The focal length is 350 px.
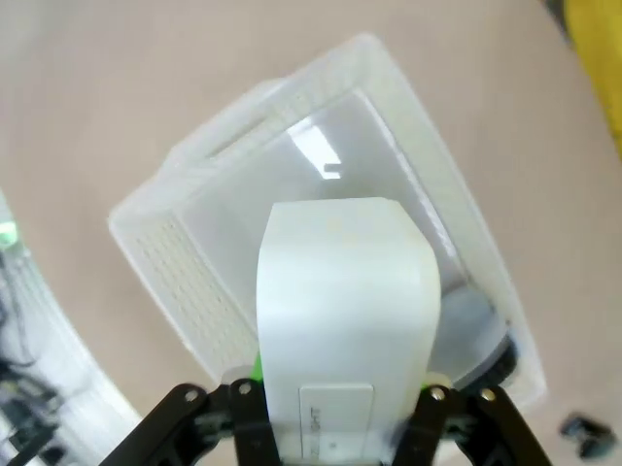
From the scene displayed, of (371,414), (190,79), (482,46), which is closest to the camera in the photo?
(371,414)

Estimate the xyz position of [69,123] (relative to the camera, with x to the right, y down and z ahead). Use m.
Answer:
(-0.257, -0.131, 0.311)

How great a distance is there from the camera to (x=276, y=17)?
25.0cm

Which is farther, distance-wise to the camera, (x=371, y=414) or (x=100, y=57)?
(x=100, y=57)

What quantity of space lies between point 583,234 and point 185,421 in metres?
0.309

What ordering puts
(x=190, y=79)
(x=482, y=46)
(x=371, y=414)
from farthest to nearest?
(x=190, y=79) > (x=482, y=46) > (x=371, y=414)

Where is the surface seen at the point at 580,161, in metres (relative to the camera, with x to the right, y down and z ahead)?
(0.225, -0.067, 0.222)

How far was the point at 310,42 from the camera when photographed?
0.820 ft

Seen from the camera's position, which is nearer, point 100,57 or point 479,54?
point 479,54

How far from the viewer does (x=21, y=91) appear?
31.9 centimetres

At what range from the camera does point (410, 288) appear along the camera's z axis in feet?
0.259

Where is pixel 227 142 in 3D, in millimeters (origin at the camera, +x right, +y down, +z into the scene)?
(-62, -81, 269)

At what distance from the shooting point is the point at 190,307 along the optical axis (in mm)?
252

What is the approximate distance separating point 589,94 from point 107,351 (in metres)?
0.550

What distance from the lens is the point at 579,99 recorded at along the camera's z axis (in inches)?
8.32

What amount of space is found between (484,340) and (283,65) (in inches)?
9.79

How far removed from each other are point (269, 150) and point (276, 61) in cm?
7.4

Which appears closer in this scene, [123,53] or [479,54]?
[479,54]

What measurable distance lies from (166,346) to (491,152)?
0.350 metres

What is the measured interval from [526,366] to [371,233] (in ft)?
0.902

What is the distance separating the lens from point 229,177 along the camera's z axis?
283 millimetres

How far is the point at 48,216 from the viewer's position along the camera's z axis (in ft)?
1.120

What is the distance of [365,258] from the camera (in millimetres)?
82
